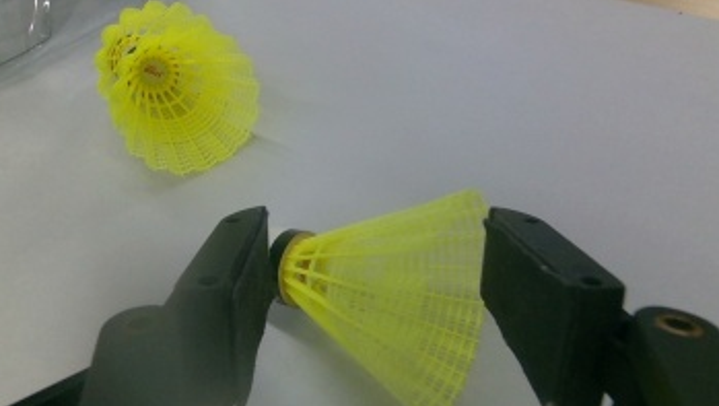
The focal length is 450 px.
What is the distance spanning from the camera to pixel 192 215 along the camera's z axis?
0.192 metres

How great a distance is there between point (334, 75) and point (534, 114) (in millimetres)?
109

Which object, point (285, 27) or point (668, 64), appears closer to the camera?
point (668, 64)

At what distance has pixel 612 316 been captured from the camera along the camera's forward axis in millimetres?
71

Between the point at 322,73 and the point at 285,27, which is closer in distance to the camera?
the point at 322,73

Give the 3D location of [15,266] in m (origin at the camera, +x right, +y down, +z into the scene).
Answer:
(-0.141, 0.026, 0.175)

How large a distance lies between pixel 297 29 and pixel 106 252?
18.6 centimetres

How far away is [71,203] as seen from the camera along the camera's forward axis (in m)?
0.198

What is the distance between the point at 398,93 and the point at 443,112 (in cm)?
2.8

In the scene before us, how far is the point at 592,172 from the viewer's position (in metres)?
0.203

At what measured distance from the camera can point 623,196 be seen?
19.4 cm

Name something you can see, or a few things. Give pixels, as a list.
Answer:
- shuttlecock (394, 295)

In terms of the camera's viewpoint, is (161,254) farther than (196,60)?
No

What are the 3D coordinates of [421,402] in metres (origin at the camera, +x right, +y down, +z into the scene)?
(0.019, 0.063, 0.139)

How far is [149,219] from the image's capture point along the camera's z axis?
0.626 feet

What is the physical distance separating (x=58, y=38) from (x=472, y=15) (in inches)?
10.92

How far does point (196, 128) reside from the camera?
22.0 cm

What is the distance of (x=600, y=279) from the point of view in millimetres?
72
